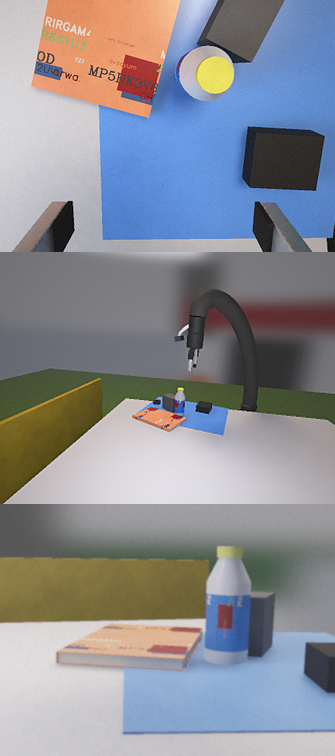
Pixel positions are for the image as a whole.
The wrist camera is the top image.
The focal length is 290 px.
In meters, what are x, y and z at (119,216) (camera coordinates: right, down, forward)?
(-0.067, 0.126, 0.405)

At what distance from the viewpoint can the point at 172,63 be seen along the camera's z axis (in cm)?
36.4

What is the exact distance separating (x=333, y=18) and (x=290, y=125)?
144 mm

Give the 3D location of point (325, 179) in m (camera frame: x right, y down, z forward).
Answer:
(0.221, 0.075, 0.402)

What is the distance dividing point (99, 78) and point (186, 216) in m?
0.222

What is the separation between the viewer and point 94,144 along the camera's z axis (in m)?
0.385

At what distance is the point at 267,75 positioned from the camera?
1.213 ft

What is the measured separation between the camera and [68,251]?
0.416 m

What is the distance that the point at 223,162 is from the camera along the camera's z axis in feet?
1.288

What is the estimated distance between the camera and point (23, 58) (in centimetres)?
36.0

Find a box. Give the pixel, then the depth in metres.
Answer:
[282, 159], 0.356 metres

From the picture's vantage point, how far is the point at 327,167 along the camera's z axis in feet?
1.305

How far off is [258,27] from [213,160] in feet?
0.600

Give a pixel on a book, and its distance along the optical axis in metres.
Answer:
(109, 27), 0.339 metres

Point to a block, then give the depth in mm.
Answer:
(244, 12), 282 mm

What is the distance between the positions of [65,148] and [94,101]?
8.1 cm

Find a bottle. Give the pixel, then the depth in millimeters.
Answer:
[206, 73], 232 millimeters

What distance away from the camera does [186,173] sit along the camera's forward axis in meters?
0.394
